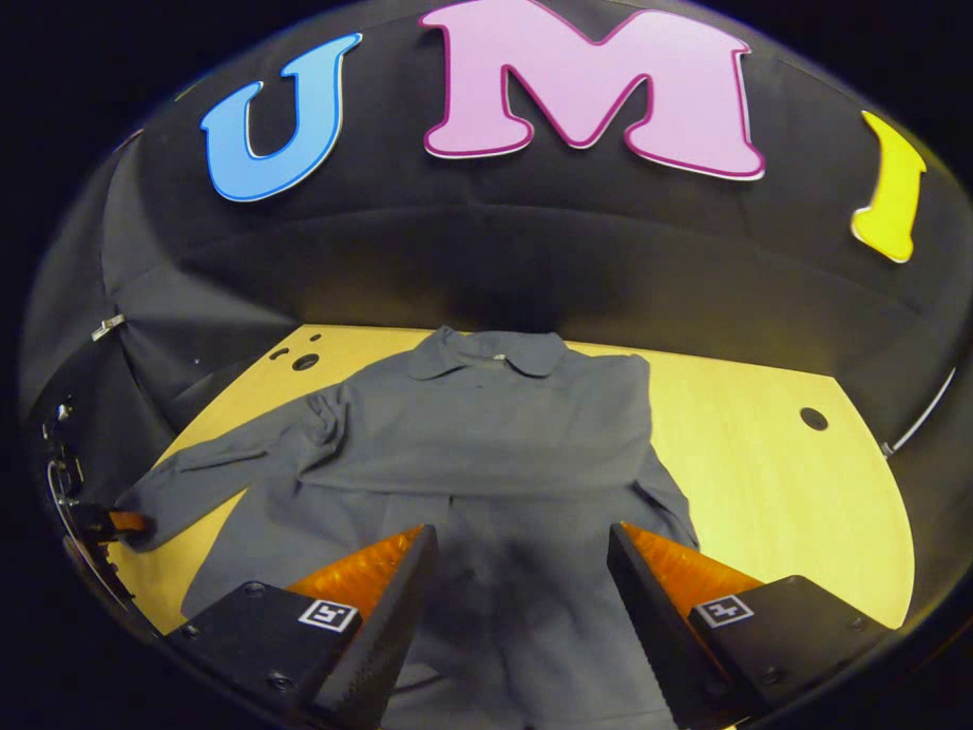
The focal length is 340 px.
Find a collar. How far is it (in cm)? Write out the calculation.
Location: (533, 351)
Edge pixels: (409, 353), (566, 350)
Size in pixels = sqrt((566 - 409)**2 + (353 - 350)**2) = 157 px
Actual size ~ 24.7 cm
Depth = focal length * actual size / size in pixels = 340 * 24.7 / 157 = 53.5 cm
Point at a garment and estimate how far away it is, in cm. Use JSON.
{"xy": [477, 439], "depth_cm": 37.3}
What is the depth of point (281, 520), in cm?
25.8
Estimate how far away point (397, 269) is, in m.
0.46
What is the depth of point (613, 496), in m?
0.30
